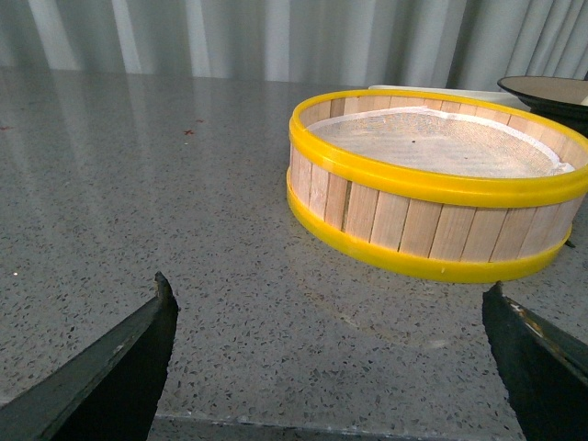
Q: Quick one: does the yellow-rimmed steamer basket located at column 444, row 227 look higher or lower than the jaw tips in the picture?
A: The yellow-rimmed steamer basket located at column 444, row 227 is higher in the picture.
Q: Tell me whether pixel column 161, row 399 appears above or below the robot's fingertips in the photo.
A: In the photo, pixel column 161, row 399 is below the robot's fingertips.
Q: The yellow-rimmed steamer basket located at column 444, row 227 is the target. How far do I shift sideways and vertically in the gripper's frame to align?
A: Move the gripper 7.6 cm to the right and 3.4 cm down.
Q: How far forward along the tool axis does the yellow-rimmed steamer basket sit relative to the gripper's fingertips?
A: Estimated 10.0 cm.
